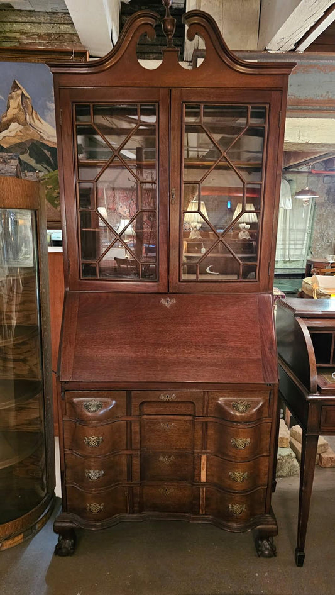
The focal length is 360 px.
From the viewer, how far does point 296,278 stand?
8594 mm

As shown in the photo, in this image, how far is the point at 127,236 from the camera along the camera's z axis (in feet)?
5.52

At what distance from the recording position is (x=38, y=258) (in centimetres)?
183

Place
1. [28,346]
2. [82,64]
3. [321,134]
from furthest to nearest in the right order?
[321,134] > [28,346] > [82,64]

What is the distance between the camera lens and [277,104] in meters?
1.55

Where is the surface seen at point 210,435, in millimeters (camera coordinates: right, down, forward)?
(203, 646, 1670)

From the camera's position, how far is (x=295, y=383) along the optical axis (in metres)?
1.71

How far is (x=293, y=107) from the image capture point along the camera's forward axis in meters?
2.20

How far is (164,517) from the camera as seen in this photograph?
1.74 meters

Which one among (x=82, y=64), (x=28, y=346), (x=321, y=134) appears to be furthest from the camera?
(x=321, y=134)

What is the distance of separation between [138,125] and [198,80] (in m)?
0.31

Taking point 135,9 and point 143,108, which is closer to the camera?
point 143,108

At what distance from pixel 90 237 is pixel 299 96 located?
5.13 feet

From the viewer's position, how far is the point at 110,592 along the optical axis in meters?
1.56

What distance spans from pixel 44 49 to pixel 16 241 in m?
1.33

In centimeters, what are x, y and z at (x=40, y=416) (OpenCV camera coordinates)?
(-70, 65, 195)

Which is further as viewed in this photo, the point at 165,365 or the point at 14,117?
the point at 14,117

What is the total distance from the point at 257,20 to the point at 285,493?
2.74m

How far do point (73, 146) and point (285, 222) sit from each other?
7.64 m

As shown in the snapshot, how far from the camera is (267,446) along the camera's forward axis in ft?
5.46

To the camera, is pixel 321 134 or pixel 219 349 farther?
pixel 321 134

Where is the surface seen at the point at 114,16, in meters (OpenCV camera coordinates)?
(-0.30, -1.55, 1.97)

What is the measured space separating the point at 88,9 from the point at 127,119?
583 millimetres
